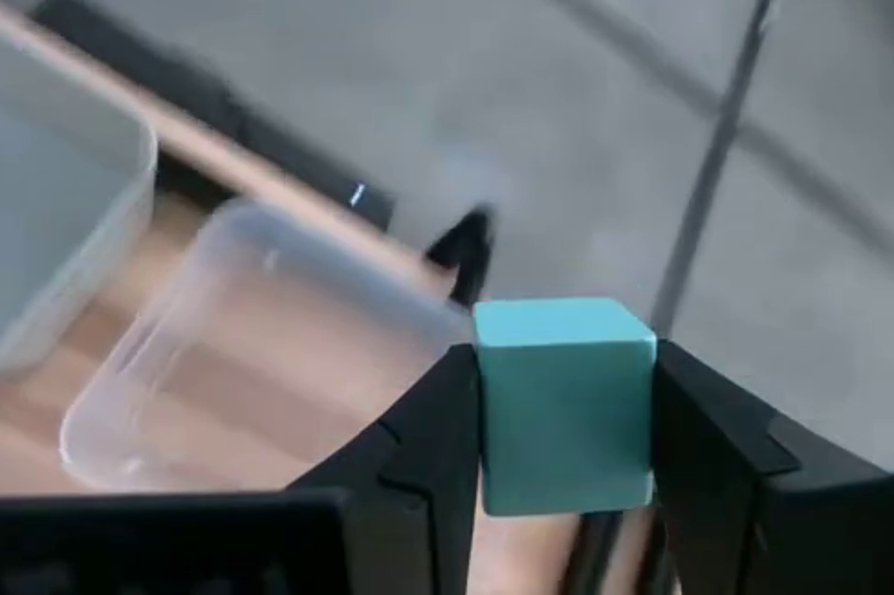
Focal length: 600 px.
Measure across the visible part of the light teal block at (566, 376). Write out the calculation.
Real span ≈ 3.6 cm
Edge pixels: (563, 298), (572, 510)
Span in pixels = √((572 − 563)² + (510 − 298)²) = 212 px
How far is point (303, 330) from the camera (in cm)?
35.3
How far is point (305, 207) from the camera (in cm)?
36.6
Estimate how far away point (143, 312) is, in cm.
32.0
